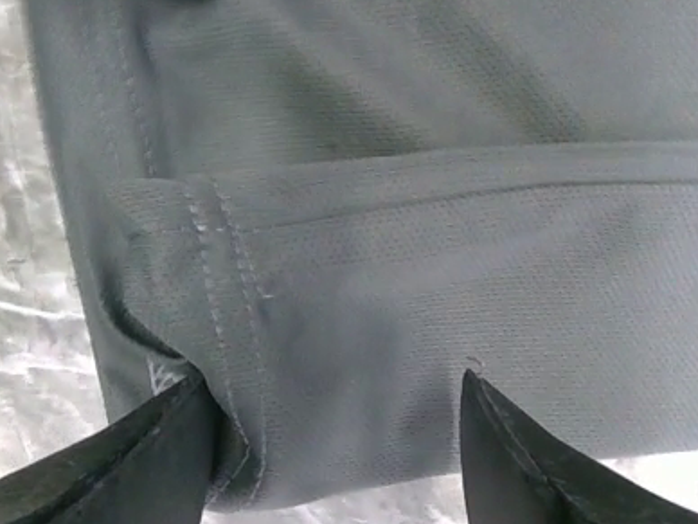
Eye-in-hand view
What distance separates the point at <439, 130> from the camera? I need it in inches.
6.0

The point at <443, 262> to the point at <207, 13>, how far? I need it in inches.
2.8

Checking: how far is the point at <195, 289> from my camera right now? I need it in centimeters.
14.8

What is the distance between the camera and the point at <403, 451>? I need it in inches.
6.8

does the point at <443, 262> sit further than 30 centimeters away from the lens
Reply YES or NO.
NO

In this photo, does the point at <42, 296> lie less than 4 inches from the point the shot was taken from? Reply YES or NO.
NO

